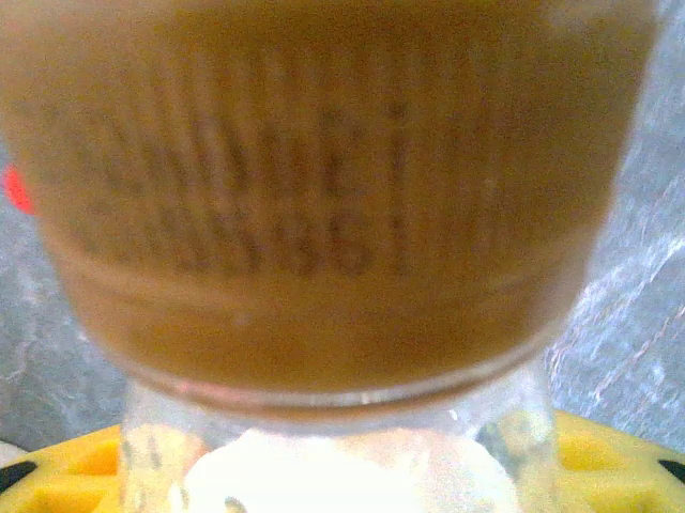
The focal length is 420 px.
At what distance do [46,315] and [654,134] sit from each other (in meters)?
0.350

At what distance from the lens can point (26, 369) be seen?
26.4 cm

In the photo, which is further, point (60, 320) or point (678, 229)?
point (60, 320)

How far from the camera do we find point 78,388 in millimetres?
261

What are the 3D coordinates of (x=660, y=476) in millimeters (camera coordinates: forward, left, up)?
(56, -44, -29)

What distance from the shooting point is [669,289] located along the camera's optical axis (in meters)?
0.208

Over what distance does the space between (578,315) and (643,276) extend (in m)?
0.036

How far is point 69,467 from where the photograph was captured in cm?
6.3

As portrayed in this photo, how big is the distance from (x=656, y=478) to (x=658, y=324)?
195 millimetres

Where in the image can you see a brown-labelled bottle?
(320, 214)

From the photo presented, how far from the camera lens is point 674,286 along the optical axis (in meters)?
0.207

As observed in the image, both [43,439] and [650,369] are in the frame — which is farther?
[43,439]

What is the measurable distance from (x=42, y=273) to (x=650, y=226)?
338mm

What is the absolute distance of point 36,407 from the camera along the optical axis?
267 millimetres

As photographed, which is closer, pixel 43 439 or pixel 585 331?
pixel 585 331

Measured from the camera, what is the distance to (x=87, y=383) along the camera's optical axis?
0.260m

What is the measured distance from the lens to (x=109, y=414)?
0.261 meters

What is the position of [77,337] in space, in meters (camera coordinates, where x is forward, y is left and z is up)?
(0.257, 0.160, -0.049)
